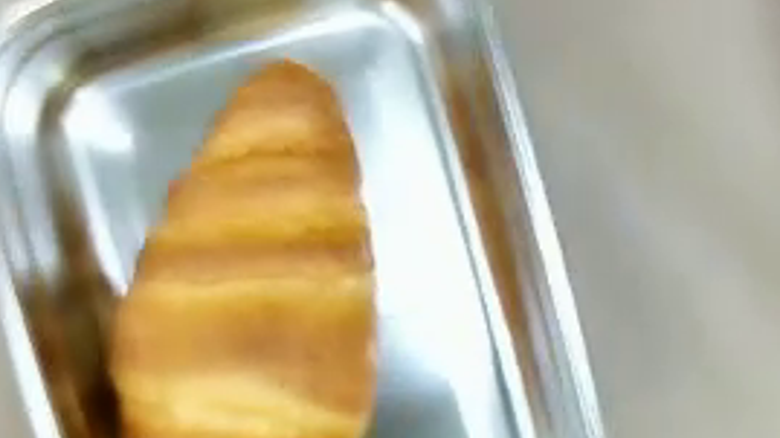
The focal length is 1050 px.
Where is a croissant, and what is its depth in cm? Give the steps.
Position in the image: (245, 329)
Endpoints: (108, 361), (375, 361)
Span in the image = 375 - 108 = 267 px
Real span: about 6.7 cm
Depth = focal length * real span / span in the image = 1050 * 6.7 / 267 = 26.3 cm
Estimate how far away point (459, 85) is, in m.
0.269
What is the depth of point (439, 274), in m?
0.292
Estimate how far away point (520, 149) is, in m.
0.235
